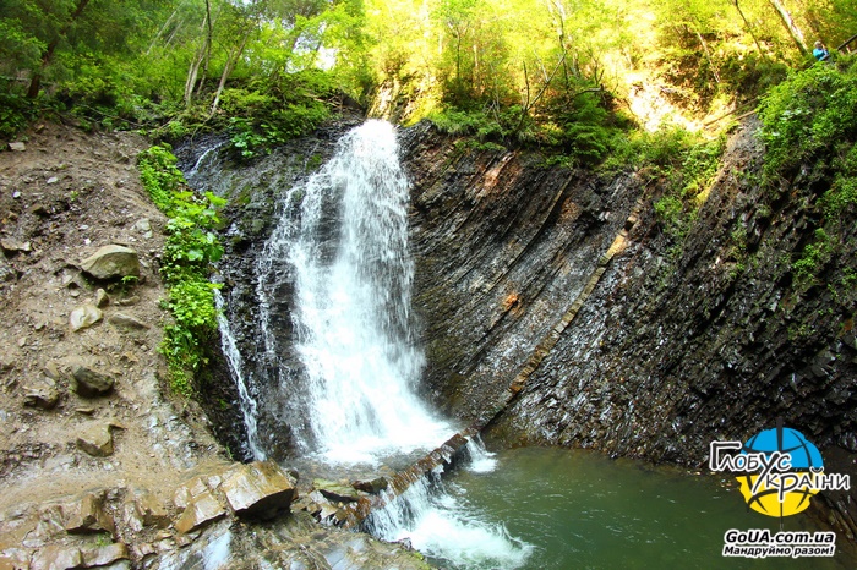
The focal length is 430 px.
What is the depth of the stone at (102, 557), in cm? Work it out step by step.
Opposite edges: (83, 560), (128, 551)
Real size ~ 34.5 cm
Apparent size = sqrt((128 - 83)**2 + (560 - 551)**2) = 46 px
Distance = focal length * real size / apparent size = 430 * 34.5 / 46 = 322.5 cm
